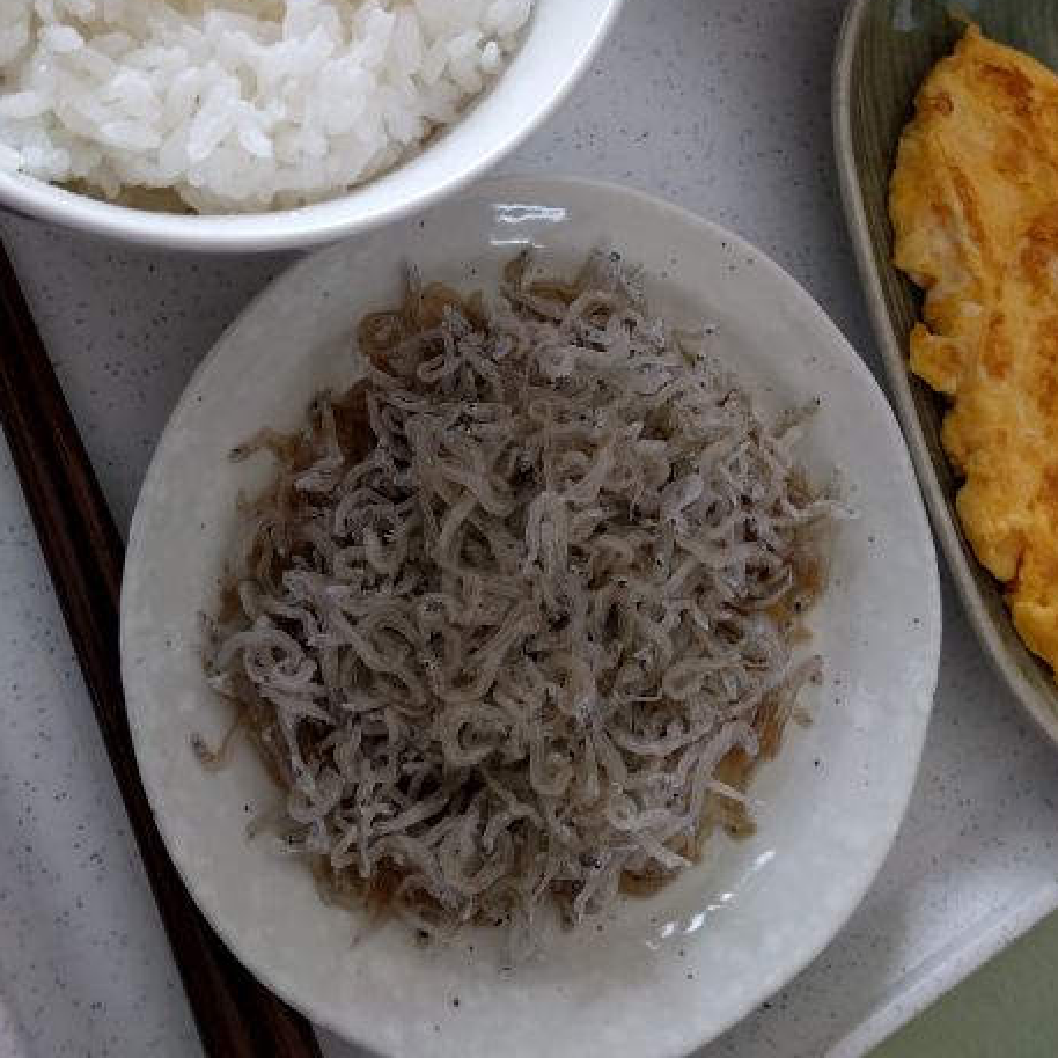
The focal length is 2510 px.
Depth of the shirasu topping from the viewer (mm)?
397
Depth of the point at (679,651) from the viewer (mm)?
410
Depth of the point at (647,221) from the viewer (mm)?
422
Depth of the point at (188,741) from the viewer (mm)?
381
